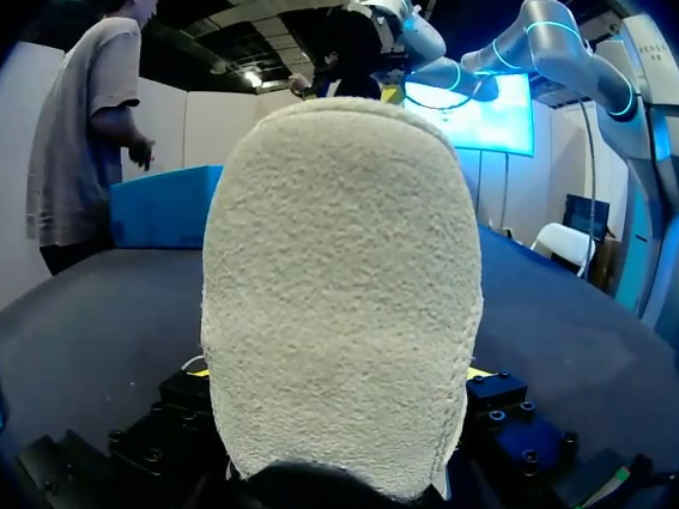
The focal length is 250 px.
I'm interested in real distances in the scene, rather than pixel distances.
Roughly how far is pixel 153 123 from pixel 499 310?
2593 millimetres

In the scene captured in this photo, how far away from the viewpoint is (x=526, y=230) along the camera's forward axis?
195.1 cm

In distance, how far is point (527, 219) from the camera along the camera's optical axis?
6.294 feet

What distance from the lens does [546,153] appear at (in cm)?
168.0

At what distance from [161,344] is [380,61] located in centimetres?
38.2

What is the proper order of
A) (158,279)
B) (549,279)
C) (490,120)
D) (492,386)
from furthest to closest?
(490,120)
(549,279)
(158,279)
(492,386)

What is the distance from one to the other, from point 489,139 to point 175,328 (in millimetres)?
1987

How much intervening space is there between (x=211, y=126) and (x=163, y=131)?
0.541 meters

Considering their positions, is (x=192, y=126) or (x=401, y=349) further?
(x=192, y=126)

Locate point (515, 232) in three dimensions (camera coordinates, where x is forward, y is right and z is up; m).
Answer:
(1.985, 1.668, 0.224)

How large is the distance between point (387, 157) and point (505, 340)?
0.195 metres

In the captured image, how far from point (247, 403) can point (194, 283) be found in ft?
0.865

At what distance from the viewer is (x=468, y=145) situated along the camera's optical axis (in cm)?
158.7

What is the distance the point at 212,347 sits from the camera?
0.046m

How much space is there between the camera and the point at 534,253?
0.429 meters

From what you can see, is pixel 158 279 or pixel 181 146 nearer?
pixel 158 279

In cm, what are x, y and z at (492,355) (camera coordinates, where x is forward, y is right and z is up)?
(15.0, 11.2, -7.2)

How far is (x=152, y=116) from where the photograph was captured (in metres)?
1.538

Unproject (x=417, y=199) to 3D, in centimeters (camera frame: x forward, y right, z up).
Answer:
(4.4, 1.4, 1.0)

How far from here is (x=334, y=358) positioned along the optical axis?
42mm

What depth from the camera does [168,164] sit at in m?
1.898

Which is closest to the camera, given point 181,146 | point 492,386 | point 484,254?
point 492,386
